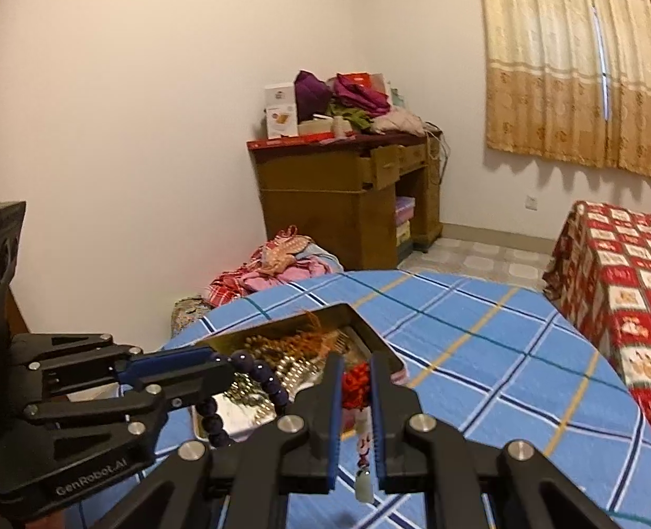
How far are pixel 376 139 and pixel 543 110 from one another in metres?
1.230

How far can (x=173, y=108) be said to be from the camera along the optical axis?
1072mm

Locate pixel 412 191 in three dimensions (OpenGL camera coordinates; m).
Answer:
(0.531, 0.453, -1.898)

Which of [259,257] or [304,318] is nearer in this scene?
[304,318]

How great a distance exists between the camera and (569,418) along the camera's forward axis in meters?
0.206

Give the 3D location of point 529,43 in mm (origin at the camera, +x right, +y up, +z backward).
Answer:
(1209, 1402, -1331)

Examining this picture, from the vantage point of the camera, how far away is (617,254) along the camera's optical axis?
0.517 meters

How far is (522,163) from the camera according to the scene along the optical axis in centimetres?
175.0

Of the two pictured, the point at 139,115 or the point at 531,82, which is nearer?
the point at 139,115

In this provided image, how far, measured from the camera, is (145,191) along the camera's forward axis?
1.067 meters

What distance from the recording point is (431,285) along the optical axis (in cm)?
47.6

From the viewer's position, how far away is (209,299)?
4.146 feet

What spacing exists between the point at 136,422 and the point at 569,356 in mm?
395

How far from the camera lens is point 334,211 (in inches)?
53.14

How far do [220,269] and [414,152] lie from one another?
119.3 cm

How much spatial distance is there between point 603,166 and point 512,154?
645 millimetres

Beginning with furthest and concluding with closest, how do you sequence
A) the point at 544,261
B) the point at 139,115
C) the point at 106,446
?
the point at 544,261 > the point at 139,115 > the point at 106,446

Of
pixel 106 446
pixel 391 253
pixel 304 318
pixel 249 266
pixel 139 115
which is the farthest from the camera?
pixel 391 253

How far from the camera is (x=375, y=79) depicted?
1.743m

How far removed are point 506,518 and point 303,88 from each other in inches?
61.51

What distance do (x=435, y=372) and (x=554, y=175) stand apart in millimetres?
2027

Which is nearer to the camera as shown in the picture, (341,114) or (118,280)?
(118,280)

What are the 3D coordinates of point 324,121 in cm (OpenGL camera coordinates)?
(-1.5, 65.9, -138.2)
